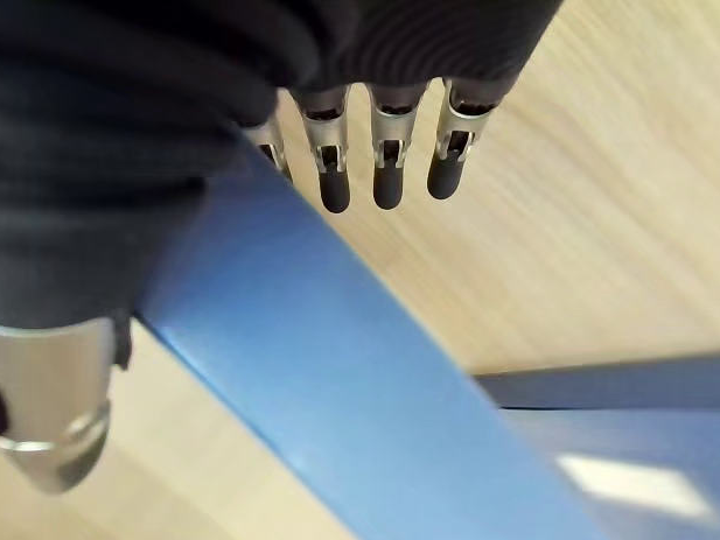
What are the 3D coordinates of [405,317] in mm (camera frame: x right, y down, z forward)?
(19, 20, 150)

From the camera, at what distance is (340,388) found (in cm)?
11.6

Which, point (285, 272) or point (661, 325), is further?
point (661, 325)

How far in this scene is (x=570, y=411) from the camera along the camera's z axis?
9.11 inches

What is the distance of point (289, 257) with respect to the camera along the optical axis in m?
0.112

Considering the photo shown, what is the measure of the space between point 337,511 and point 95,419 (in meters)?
0.078

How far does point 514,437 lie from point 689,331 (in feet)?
0.426

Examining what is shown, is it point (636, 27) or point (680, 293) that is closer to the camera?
point (636, 27)

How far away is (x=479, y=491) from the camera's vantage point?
0.128 m

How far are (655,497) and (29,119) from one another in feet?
1.158

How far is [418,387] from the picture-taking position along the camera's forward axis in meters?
0.120

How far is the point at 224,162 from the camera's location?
7.9 centimetres

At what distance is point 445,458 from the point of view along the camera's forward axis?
0.123m

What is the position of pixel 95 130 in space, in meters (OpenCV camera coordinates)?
(-0.036, -0.019, 0.047)

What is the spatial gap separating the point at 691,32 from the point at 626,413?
187mm

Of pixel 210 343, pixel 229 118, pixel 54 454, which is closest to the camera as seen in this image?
pixel 229 118

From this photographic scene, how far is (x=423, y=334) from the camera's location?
143mm

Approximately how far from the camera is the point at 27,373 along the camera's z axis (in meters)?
0.069

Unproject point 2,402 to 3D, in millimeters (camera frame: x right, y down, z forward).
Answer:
(-75, 28, 69)

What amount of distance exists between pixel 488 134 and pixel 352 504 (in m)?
0.172

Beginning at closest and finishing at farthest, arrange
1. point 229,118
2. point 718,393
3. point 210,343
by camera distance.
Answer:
1. point 229,118
2. point 210,343
3. point 718,393

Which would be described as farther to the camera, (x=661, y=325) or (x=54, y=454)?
(x=661, y=325)

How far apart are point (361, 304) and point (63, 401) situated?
0.089 meters
